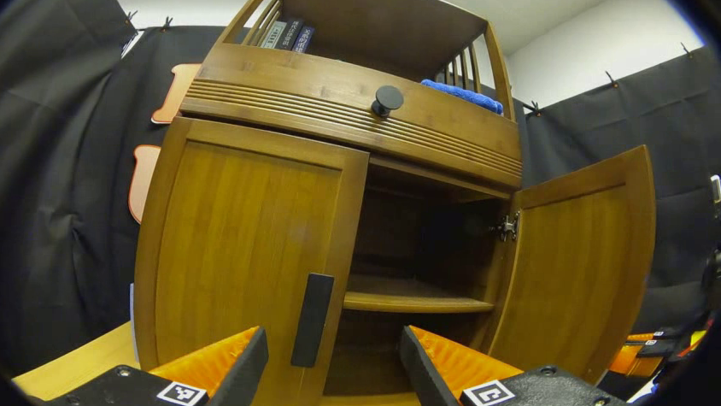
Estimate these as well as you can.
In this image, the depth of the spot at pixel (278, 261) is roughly 30.4 centimetres.
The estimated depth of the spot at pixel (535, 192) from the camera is 37.1 centimetres.
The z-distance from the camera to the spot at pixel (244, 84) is 29.9 centimetres.
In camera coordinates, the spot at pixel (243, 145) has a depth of 29.4 centimetres.
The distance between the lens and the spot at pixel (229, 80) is 29.5 centimetres.
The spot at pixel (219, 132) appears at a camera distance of 28.6 centimetres.
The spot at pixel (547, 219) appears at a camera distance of 34.7 centimetres.
